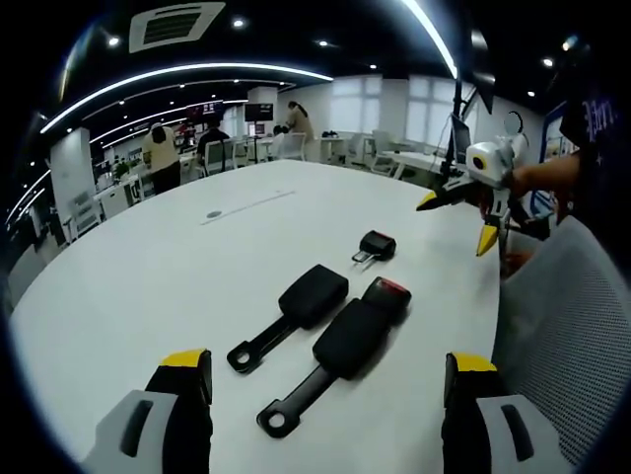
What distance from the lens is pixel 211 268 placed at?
0.958 ft

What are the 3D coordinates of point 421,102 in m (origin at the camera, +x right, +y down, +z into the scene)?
(2.086, -3.167, 3.217)

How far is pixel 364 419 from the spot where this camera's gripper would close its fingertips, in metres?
0.094

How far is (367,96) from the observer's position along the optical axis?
384.3cm

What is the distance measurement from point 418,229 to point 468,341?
0.895 feet

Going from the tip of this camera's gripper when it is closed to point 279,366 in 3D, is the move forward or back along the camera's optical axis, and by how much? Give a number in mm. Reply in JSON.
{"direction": "forward", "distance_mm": 62}

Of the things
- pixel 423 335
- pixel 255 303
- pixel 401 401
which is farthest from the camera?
pixel 255 303

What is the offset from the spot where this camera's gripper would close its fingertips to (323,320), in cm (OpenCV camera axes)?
(-0.3, 1.9, 11.1)

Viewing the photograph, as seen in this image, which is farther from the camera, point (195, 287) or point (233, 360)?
point (195, 287)

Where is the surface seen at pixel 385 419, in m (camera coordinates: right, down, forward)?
(0.054, 0.147, 0.134)

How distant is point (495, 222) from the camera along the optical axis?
22.9cm

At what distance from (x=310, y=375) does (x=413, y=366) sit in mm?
105

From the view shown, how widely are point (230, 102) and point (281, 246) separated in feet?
21.796

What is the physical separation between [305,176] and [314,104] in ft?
18.113

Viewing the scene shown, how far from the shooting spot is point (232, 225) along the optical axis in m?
0.404

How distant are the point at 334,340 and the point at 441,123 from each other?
15.484 ft

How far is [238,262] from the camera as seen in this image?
0.307m

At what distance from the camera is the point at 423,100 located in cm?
316.9

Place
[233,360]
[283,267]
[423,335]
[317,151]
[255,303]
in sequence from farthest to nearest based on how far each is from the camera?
[317,151] → [283,267] → [255,303] → [423,335] → [233,360]

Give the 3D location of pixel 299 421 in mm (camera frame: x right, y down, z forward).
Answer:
(-20, 144, 134)

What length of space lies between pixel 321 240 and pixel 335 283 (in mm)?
141

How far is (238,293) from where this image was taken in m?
0.254

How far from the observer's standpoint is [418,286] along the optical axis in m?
0.273

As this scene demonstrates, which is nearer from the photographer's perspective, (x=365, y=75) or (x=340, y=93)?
(x=365, y=75)

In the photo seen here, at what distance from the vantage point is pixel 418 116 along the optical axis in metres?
3.412

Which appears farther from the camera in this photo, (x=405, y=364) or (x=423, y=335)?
(x=423, y=335)

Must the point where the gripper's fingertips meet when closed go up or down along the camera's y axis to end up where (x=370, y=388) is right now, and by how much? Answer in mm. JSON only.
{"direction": "down", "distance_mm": 69}
